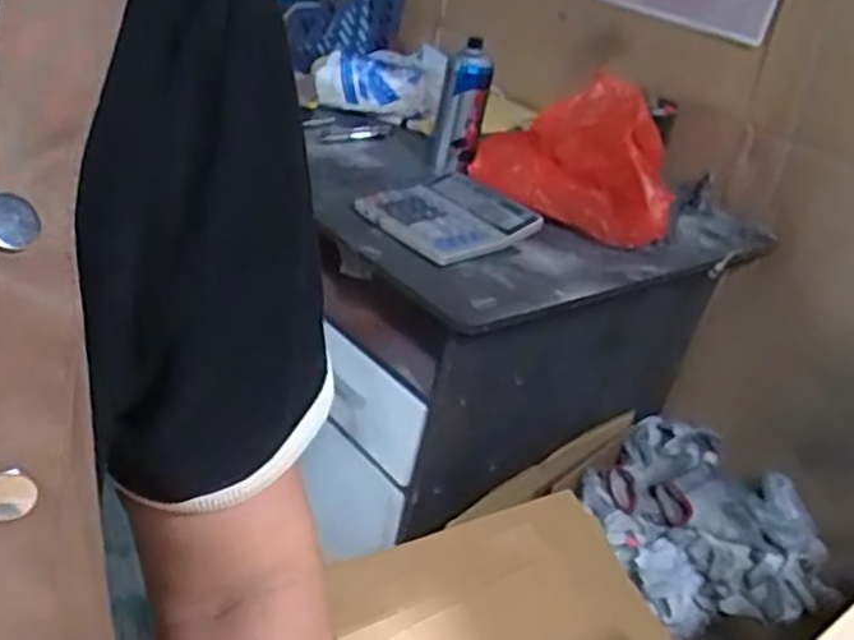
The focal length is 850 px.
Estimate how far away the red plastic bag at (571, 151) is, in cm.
113.2
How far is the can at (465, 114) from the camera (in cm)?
121.2
